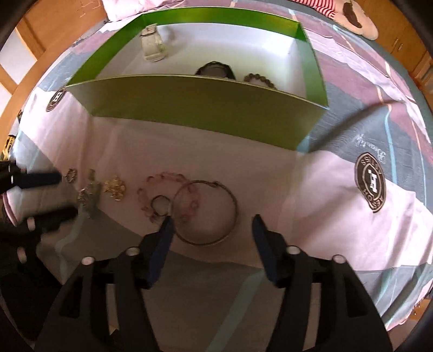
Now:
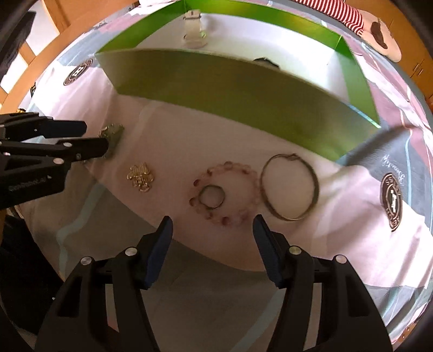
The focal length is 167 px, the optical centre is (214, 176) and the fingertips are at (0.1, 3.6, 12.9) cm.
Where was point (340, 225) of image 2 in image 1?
[307, 212]
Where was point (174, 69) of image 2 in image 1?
[136, 91]
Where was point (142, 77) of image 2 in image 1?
[110, 100]
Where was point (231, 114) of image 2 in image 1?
[188, 123]
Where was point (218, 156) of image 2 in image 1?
[180, 163]
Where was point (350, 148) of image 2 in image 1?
[306, 135]
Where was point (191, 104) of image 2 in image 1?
[154, 118]
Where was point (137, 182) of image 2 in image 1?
[112, 193]
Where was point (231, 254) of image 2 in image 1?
[197, 248]
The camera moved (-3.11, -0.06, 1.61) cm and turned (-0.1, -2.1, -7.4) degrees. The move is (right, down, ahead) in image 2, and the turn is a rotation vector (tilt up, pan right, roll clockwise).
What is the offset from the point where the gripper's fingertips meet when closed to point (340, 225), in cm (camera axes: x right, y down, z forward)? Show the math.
In image 1: (307, 212)
Lens distortion: too large to triangulate
Estimated depth ~ 12.1 cm
Right of the camera ~ 12.1 cm
Down from the camera ~ 4.7 cm
Offset = (right, down, depth) - fingertips = (12.1, 4.7, 12.1) - (0.1, 3.6, 12.9) = (12.0, 1.1, -0.8) cm
Is that point where the fingertips would close? no
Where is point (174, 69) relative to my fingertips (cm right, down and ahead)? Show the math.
In image 1: (136, 91)
Lens distortion: too large to triangulate
Estimated depth ~ 11.2 cm
Right of the camera ~ -3.2 cm
Down from the camera ~ -8.6 cm
Offset = (right, down, depth) - fingertips = (-3.2, -8.6, 11.2) - (0.1, 3.6, 12.9) = (-3.3, -12.2, -1.7) cm
Is that point where the fingertips would close? no
